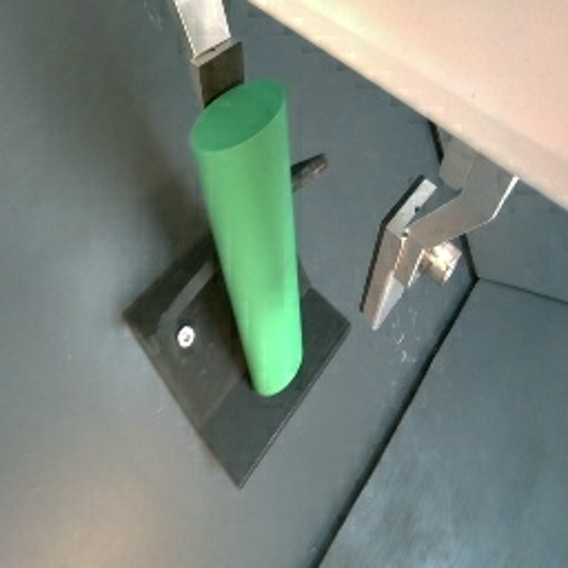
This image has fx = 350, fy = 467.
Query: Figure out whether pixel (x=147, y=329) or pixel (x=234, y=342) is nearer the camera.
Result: pixel (x=147, y=329)
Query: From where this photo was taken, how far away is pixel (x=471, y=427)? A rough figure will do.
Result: 0.34 metres
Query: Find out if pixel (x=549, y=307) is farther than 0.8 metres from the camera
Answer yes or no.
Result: no
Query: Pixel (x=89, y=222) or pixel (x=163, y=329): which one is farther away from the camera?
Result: pixel (x=89, y=222)
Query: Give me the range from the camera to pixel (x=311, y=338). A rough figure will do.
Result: 0.26 metres
